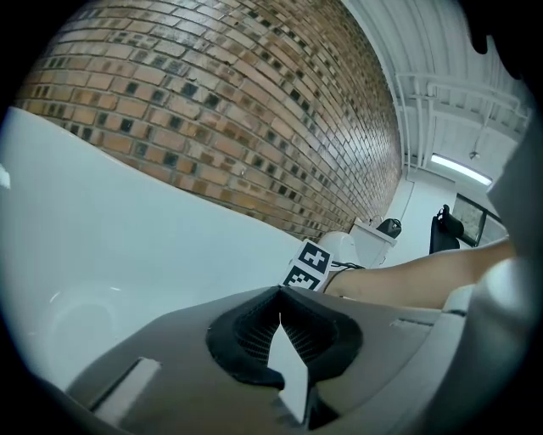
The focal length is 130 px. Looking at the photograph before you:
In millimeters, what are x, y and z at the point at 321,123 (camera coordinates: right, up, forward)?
(255, 512, 575)

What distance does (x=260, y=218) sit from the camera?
2.084 ft

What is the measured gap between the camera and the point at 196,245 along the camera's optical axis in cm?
43.4

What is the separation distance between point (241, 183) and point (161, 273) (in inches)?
18.57

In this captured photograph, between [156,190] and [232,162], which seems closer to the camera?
[156,190]

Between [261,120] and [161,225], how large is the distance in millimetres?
528

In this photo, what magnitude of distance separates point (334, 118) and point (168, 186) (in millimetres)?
890

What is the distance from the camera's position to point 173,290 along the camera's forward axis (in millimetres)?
389

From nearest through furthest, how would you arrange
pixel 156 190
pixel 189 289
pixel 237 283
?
pixel 156 190
pixel 189 289
pixel 237 283

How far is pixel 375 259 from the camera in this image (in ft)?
3.553

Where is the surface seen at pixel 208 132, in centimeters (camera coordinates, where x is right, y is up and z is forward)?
(-22.6, 29.2, 36.2)

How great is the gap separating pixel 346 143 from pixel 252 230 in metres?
0.846

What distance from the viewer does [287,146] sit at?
53.9 centimetres

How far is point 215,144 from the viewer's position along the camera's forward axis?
392mm

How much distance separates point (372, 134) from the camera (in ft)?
2.924

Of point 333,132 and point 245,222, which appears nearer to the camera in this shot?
point 245,222

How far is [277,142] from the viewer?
0.504m
